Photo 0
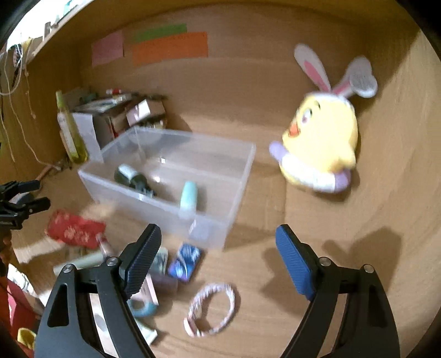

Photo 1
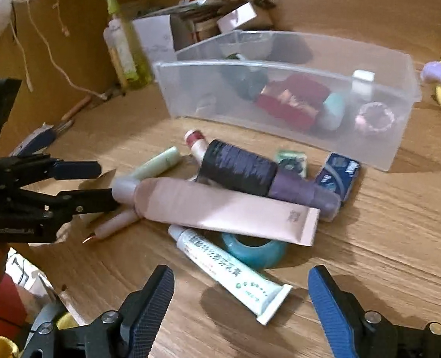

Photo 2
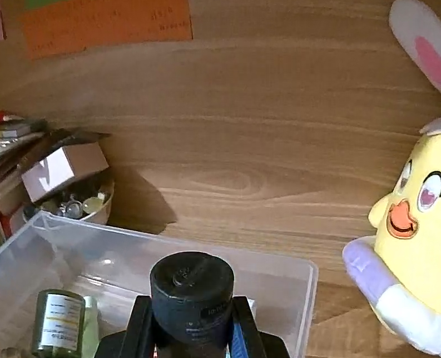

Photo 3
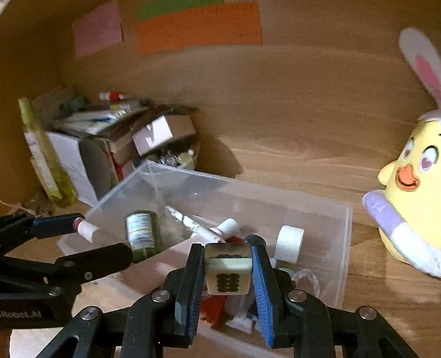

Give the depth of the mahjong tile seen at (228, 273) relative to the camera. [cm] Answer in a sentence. The camera sees the mahjong tile seen at (228, 273) at a depth of 11.5 centimeters.
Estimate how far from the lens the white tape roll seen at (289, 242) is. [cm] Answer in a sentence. The depth at the white tape roll seen at (289, 242) is 22.4 centimeters.
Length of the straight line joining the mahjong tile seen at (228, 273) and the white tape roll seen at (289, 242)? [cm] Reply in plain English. Straight-line distance, the mahjong tile seen at (228, 273) to the white tape roll seen at (289, 242): 12.8 centimeters.
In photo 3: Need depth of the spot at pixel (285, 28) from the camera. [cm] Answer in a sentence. From the lens, the spot at pixel (285, 28) is about 24.7 centimeters away.
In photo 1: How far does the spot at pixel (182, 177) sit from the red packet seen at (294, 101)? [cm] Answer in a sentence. The red packet seen at (294, 101) and the spot at pixel (182, 177) are 11.4 centimeters apart.
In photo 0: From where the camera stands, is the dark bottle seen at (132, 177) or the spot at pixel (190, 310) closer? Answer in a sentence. Measured from the camera, the closer of the dark bottle seen at (132, 177) and the spot at pixel (190, 310) is the spot at pixel (190, 310).
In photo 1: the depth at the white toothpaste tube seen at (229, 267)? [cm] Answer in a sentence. The depth of the white toothpaste tube seen at (229, 267) is 12.1 centimeters.
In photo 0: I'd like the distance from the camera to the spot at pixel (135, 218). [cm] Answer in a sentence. From the look of it, the spot at pixel (135, 218) is 24.3 centimeters from the camera.
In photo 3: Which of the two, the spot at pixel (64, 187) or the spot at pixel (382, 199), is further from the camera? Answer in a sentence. Between the spot at pixel (64, 187) and the spot at pixel (382, 199), the more distant from the lens is the spot at pixel (64, 187).
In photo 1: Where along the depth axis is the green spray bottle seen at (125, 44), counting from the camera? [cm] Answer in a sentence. The green spray bottle seen at (125, 44) has a depth from the camera of 37.4 centimeters.
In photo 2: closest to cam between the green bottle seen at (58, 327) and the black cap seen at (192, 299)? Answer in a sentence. Comparing how far the green bottle seen at (58, 327) and the black cap seen at (192, 299) are from the camera, the nearer is the black cap.
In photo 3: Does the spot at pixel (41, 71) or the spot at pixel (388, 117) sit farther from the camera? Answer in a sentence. Checking the spot at pixel (41, 71) against the spot at pixel (388, 117), the farther from the camera turns out to be the spot at pixel (41, 71).
